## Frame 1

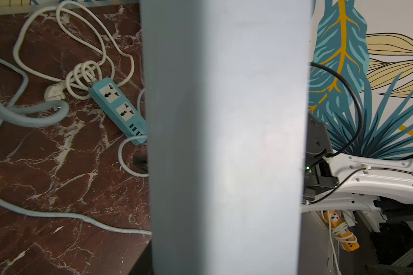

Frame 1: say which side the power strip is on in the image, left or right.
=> left
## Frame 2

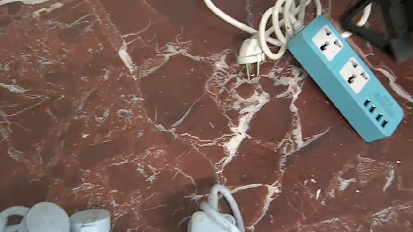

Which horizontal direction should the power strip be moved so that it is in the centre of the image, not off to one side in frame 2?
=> left
